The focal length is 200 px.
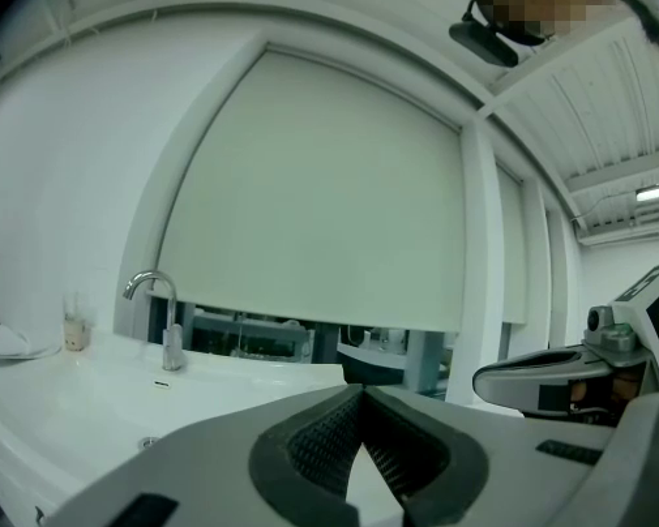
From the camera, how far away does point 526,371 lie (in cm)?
8.0

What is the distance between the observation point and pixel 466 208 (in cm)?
113.0

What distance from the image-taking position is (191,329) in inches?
43.20

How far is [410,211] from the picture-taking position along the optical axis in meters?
1.00

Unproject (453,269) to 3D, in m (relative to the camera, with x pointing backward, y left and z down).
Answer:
(-1.025, -0.730, 0.020)

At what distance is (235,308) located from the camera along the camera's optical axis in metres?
0.72

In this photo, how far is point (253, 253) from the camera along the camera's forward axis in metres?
0.77

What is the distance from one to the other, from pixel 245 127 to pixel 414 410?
114.8 centimetres

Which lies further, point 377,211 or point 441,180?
point 441,180

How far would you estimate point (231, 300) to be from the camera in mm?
723

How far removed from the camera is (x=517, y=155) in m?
1.28

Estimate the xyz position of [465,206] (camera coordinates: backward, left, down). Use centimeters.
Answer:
(-114.0, -90.4, -41.5)

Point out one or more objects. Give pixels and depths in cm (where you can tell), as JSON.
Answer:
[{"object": "small cup", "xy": [75, 333]}, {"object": "chrome tap", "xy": [172, 348]}, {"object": "large pale roller blind", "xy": [319, 205], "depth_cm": 87.1}]

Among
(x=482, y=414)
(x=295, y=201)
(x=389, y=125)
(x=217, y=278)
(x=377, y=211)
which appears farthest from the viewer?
(x=389, y=125)

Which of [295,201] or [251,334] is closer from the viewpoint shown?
[295,201]

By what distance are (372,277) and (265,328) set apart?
0.84m

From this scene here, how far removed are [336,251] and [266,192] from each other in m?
0.39

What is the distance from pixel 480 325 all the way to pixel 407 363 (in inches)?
28.11
